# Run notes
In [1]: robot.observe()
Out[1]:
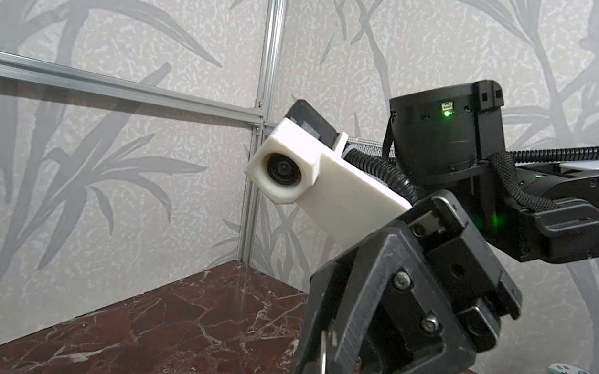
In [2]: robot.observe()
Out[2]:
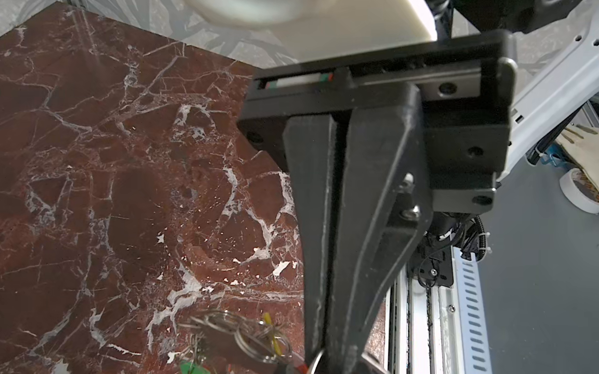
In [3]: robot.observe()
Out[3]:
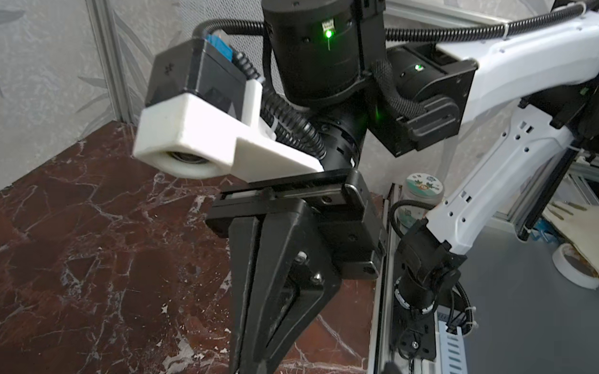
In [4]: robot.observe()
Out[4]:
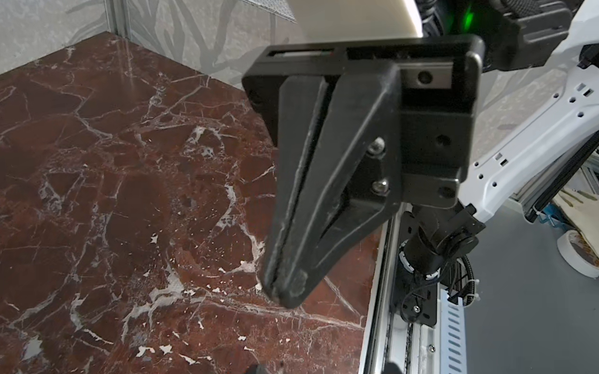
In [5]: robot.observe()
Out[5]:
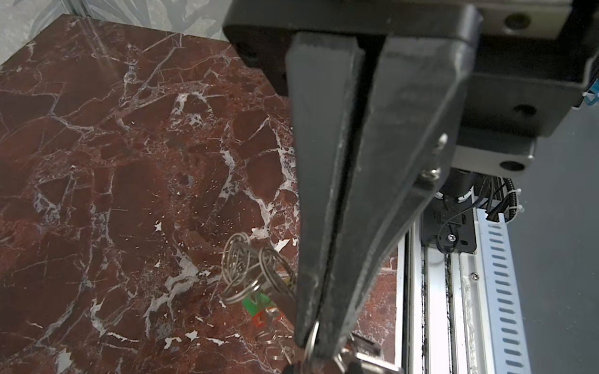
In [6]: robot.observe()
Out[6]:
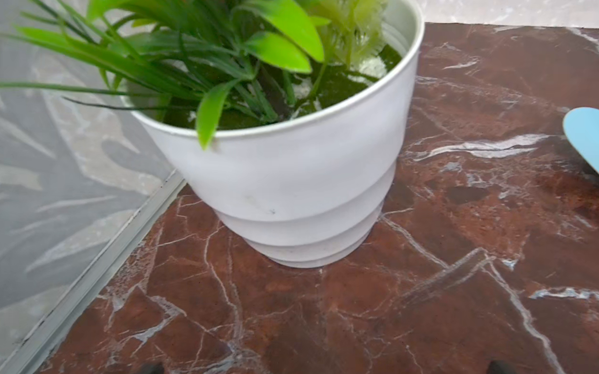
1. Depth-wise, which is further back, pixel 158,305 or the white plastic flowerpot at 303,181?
Pixel 158,305.
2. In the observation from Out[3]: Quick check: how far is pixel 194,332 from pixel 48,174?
463 mm.
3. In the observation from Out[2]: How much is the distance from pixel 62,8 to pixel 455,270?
851 mm.
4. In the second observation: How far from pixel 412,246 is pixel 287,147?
64 mm.
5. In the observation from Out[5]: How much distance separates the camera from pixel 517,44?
82 mm.
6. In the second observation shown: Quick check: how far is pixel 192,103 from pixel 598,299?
754 mm.
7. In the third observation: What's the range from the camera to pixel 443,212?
435 mm.
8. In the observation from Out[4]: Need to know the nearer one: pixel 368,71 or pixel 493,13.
Pixel 368,71.
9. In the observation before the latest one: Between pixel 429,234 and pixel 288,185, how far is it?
203 mm.
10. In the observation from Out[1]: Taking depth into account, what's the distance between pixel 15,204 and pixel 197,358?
353 mm.
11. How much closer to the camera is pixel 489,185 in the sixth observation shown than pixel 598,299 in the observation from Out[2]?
276 mm.
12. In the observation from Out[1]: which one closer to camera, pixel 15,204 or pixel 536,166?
Pixel 536,166.
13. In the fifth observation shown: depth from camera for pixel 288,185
466 mm.
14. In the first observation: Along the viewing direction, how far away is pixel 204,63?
740 mm.
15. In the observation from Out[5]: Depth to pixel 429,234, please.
411 mm.
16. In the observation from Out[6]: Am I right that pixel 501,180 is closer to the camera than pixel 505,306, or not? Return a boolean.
False
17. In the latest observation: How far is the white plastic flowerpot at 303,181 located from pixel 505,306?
129 mm.
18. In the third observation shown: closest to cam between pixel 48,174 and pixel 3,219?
Pixel 3,219.
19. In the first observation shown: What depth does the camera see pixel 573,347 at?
551 mm.
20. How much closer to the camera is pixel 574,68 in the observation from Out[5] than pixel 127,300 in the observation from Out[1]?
581 mm.
